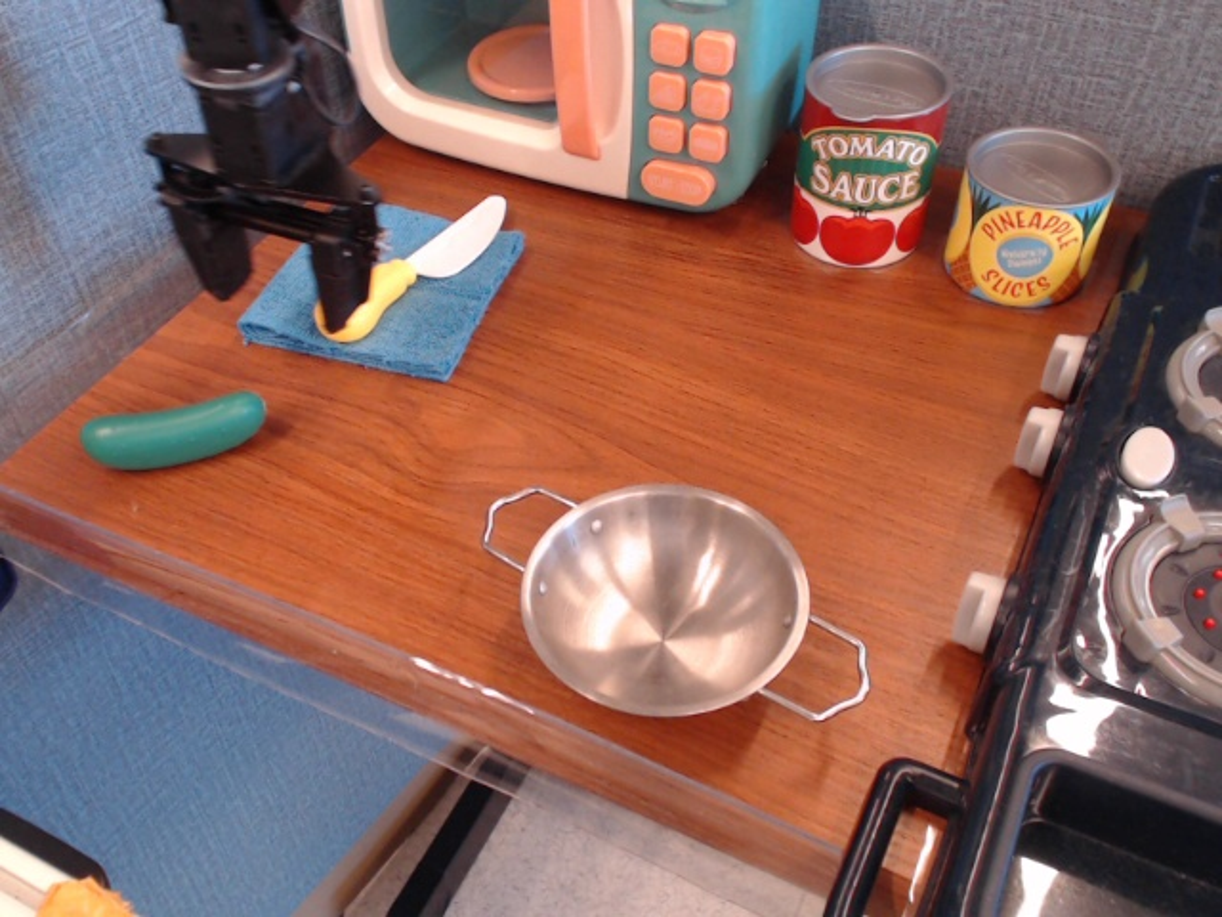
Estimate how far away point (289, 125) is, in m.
0.442
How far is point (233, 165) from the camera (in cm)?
44.4
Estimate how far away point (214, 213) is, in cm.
47.5
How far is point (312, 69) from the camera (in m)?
0.446
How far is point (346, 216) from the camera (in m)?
0.452
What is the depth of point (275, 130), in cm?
43.4
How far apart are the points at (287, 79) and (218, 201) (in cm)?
7.1
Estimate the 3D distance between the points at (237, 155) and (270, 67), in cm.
3.9
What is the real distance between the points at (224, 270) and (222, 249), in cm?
1.0
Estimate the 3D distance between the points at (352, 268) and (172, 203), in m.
0.077
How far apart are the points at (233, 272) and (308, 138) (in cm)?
7.9
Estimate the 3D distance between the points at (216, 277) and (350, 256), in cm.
7.3
